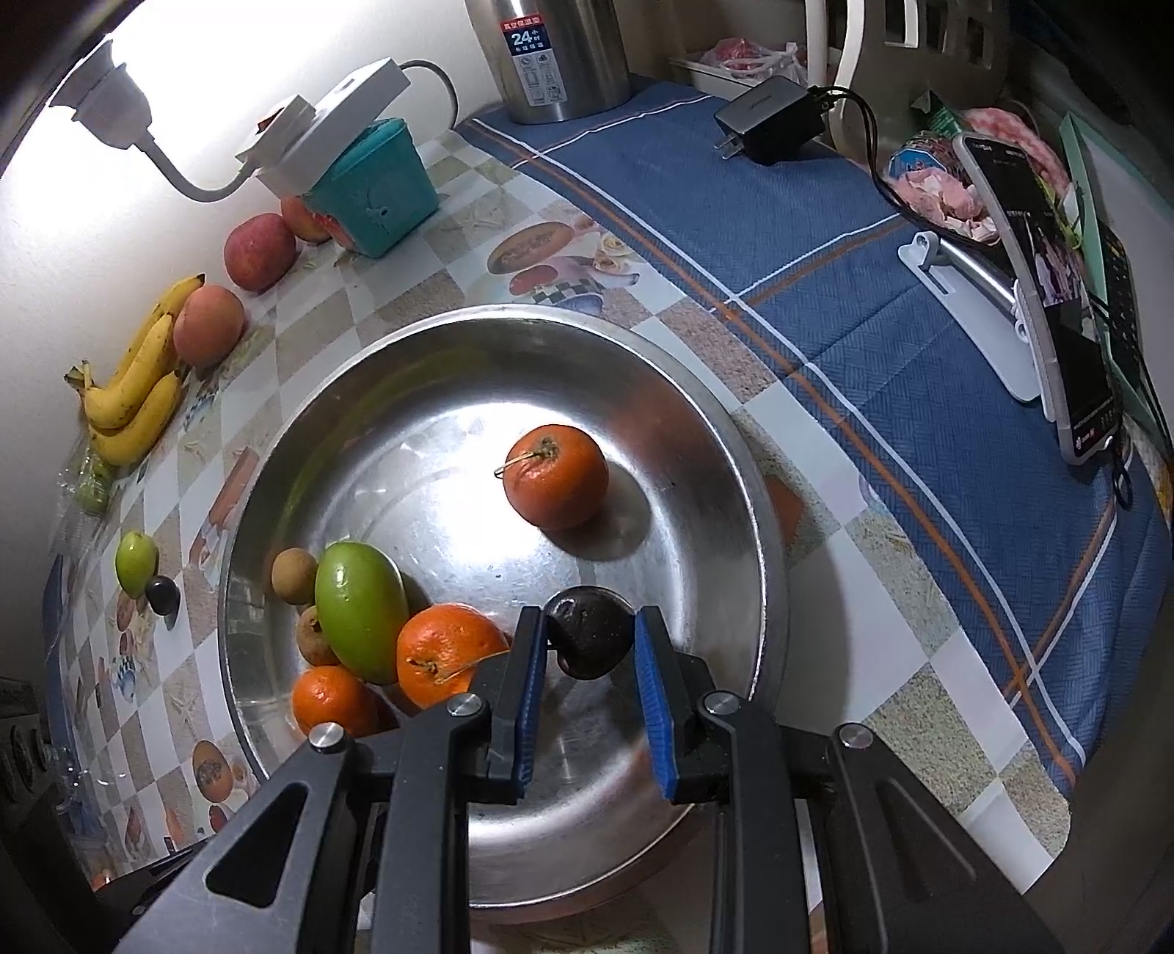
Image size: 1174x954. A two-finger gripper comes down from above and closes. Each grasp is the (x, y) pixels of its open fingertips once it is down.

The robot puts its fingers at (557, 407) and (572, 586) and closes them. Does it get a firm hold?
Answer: Yes

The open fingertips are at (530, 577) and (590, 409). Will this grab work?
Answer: Yes

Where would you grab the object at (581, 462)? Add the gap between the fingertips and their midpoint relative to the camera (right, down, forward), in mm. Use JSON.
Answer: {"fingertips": [[499, 534], [628, 445]], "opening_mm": 58, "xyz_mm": [-8, -6, 165]}

